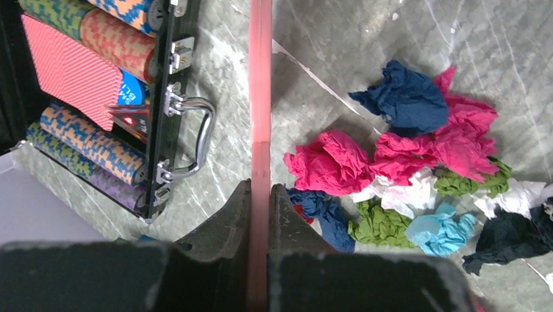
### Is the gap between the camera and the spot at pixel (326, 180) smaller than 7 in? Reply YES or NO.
NO

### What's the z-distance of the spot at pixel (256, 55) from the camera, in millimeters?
The camera is 126 mm from the spot at pixel (256, 55).

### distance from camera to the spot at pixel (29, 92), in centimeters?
Roughly 36.8 cm.

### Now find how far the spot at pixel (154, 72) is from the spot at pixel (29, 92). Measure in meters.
Looks like 0.215 m.

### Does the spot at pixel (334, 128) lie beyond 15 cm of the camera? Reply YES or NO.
YES

